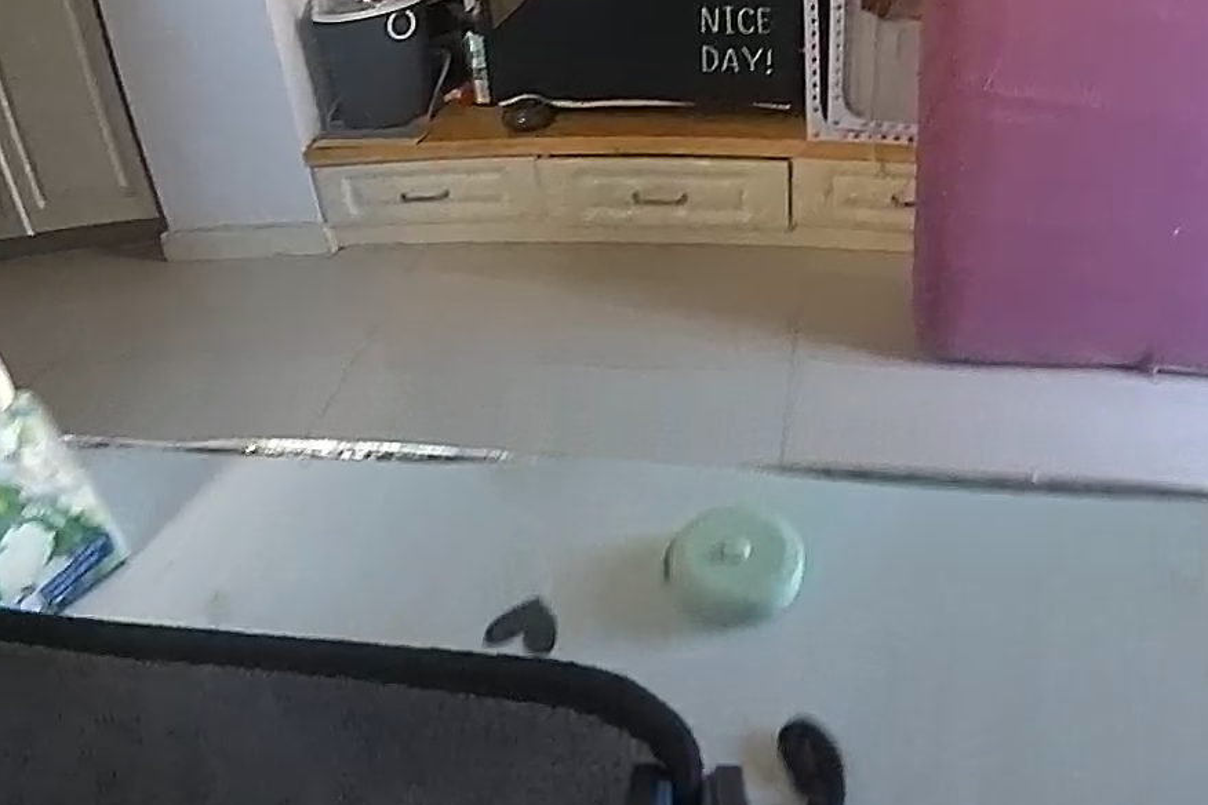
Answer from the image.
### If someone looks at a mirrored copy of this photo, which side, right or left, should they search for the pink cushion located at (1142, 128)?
left

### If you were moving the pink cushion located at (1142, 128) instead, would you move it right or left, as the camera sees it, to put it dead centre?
left

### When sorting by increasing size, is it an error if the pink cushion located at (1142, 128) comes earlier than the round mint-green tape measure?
yes

